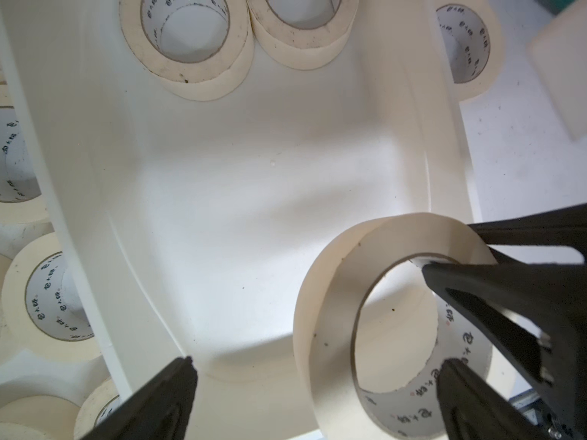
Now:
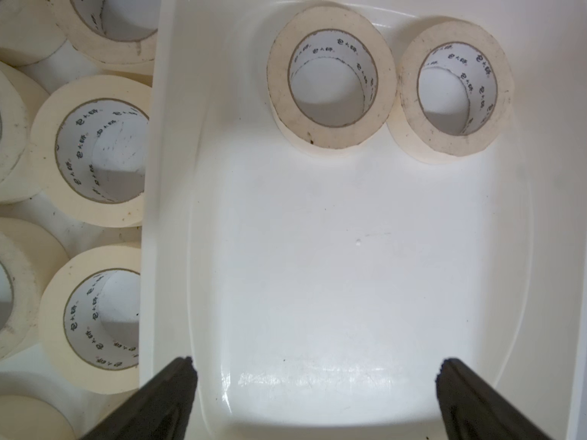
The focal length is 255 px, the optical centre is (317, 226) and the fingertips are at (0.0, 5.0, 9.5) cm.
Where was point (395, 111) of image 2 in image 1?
[256, 28]
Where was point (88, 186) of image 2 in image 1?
[10, 196]
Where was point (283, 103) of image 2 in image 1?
[148, 56]
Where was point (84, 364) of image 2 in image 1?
[61, 342]
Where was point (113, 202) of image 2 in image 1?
[32, 198]
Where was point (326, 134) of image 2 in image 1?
[197, 69]
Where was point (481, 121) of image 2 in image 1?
[337, 7]
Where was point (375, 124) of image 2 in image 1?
[238, 45]
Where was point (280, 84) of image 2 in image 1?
[139, 39]
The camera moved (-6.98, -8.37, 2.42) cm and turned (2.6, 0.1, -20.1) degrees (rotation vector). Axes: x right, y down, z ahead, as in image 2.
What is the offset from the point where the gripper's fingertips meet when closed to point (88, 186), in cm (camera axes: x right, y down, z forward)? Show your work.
Same point in image 1: (10, 196)
Lens distortion: small
Without the rotation = (10, 196) rotated by (-2.6, -0.1, 20.1) degrees = (40, 105)
Parallax in y = 105 - 186 = -81 px
Pixels from centre = 105 - 226 = -121 px
Depth = (focal length * move down - pixels from centre * move ahead) / parallax = (255 * (-8.37) - (-121) * 2.42) / (-81) = (-2134.35 - (-292.82)) / (-81) = -1841.53 / (-81) = 22.7 cm
Right of the camera ~ -20.4 cm
Down from the camera ~ -3.3 cm
From the fingertips = (right, down, depth) - fingertips = (-20.4, -3.3, 22.7) - (0.0, 5.0, 9.5) = (-20.4, -8.3, 13.2) cm
Between the fingers? no
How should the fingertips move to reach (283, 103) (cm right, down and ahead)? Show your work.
Same point in image 1: (148, 56)
Lens distortion: small
Without the rotation = (148, 56) rotated by (-2.6, -0.1, 20.1) degrees = (218, 26)
Parallax in y = 26 - 103 = -77 px
Pixels from centre = 26 - 226 = -200 px
Depth = (focal length * move down - pixels from centre * move ahead) / parallax = (255 * (-8.37) - (-200) * 2.42) / (-77) = (-2134.35 - (-484)) / (-77) = -1650.35 / (-77) = 21.4 cm
Right of the camera ~ -2.8 cm
Down from the camera ~ -9.7 cm
From the fingertips = (right, down, depth) - fingertips = (-2.8, -9.7, 21.4) - (0.0, 5.0, 9.5) = (-2.8, -14.7, 11.9) cm
Between the fingers? no
